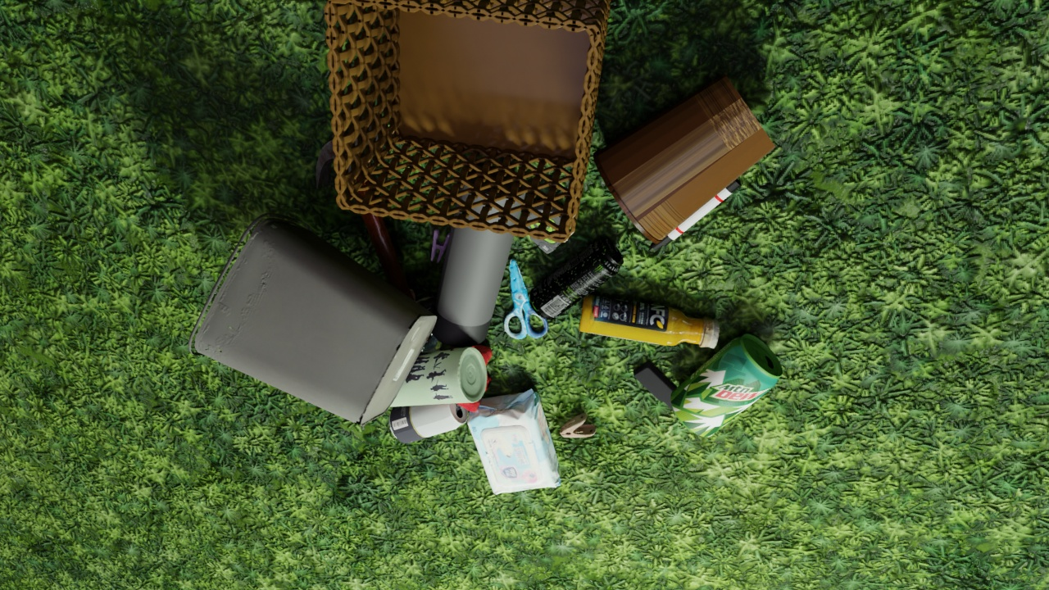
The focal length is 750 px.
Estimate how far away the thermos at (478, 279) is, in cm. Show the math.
Edges: (484, 229), (456, 346)
True size across the view ~ 16.0 cm
Size in the image = sqrt((484 - 456)**2 + (346 - 229)**2) = 120 px
Depth = focal length * true size / size in the image = 750 * 16.0 / 120 = 100.0 cm
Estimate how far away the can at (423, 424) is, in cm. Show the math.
Edges: (388, 425), (467, 420)
True size across the view ~ 12.3 cm
Size in the image = sqrt((467 - 388)**2 + (425 - 420)**2) = 79 px
Depth = focal length * true size / size in the image = 750 * 12.3 / 79 = 116.8 cm
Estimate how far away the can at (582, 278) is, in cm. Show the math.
Edges: (534, 310), (617, 248)
True size across the view ~ 13.9 cm
Size in the image = sqrt((617 - 534)**2 + (310 - 248)**2) = 104 px
Depth = focal length * true size / size in the image = 750 * 13.9 / 104 = 100.2 cm
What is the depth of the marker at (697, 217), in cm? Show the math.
Edges: (651, 251), (740, 182)
True size across the view ~ 14.2 cm
Size in the image = sqrt((740 - 651)**2 + (251 - 182)**2) = 113 px
Depth = focal length * true size / size in the image = 750 * 14.2 / 113 = 94.2 cm
